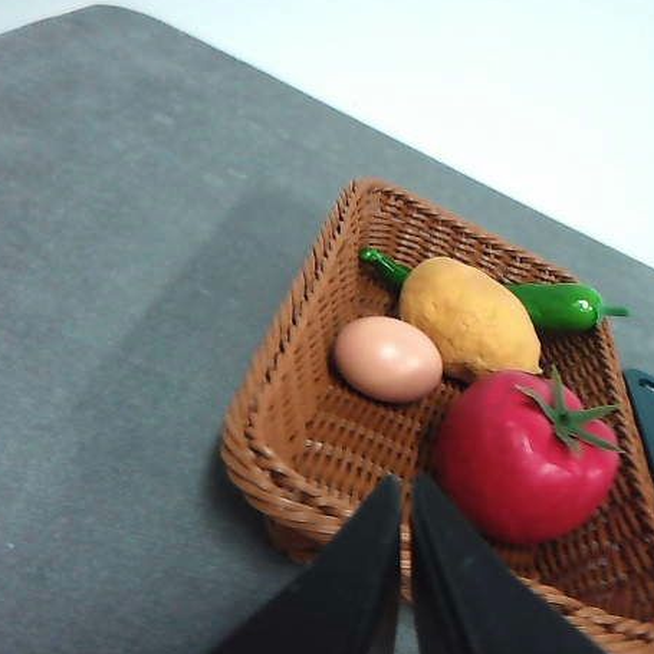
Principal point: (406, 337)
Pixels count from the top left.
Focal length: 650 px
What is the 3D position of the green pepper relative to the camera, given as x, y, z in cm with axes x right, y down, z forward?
9.5, -2.3, 42.0

